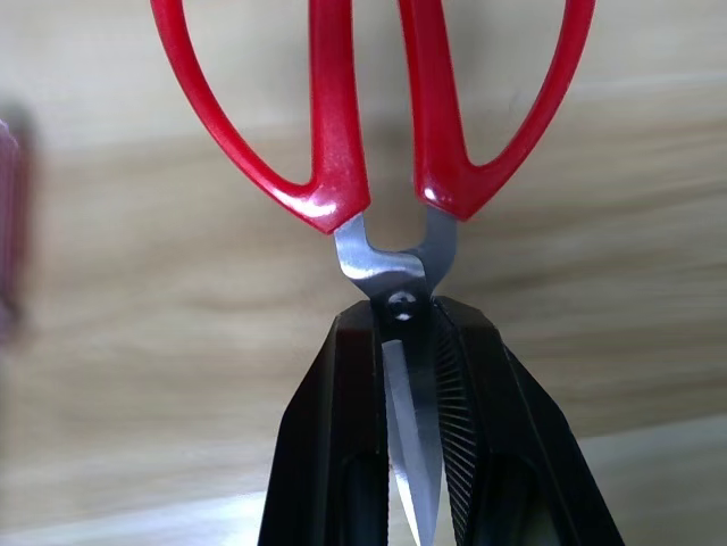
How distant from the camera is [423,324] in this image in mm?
93

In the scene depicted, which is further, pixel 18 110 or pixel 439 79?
pixel 18 110

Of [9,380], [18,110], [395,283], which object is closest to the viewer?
[395,283]

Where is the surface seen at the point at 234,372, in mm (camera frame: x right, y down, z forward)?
(-48, 36, 166)

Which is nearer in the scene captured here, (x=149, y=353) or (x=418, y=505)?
(x=418, y=505)

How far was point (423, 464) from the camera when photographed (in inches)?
3.77

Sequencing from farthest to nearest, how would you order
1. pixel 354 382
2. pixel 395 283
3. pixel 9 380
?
1. pixel 9 380
2. pixel 395 283
3. pixel 354 382

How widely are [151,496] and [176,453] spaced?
0.055 ft

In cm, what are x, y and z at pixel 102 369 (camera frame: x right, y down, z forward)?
(-9.7, 3.4, 16.5)

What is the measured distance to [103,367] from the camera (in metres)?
0.165

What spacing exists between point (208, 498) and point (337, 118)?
0.468 ft

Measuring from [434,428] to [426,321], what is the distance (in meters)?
0.023

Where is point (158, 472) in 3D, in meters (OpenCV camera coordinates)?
(-0.073, 0.071, 0.159)

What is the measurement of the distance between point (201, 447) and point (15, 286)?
0.096 meters

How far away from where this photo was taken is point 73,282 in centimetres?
17.1

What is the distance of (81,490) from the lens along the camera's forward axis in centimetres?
15.7

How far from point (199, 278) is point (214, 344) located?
2.6 centimetres

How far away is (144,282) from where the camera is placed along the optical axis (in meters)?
0.171

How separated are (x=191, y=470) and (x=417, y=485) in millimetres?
100

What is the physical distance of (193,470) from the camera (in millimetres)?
160

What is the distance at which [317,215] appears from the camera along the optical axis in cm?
8.6

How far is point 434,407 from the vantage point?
3.72 inches

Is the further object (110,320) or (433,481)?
(110,320)
